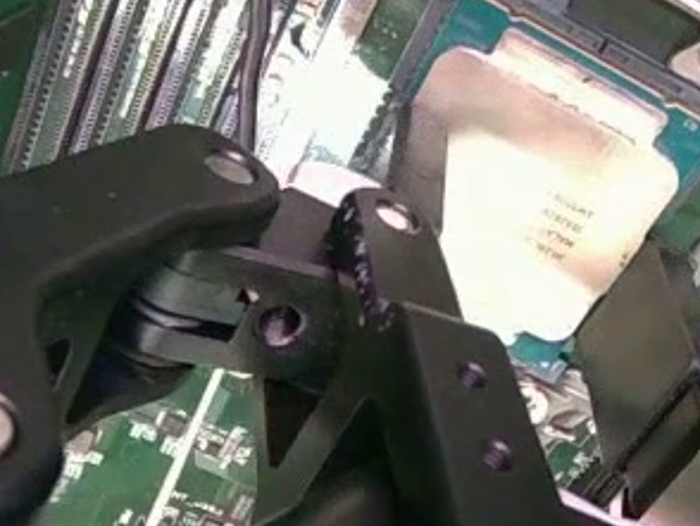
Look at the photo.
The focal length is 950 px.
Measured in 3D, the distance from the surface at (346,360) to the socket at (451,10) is 6.1 cm.
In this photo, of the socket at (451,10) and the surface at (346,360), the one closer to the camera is the surface at (346,360).
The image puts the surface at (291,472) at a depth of 10.9 cm.
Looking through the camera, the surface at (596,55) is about 13.9 cm away.
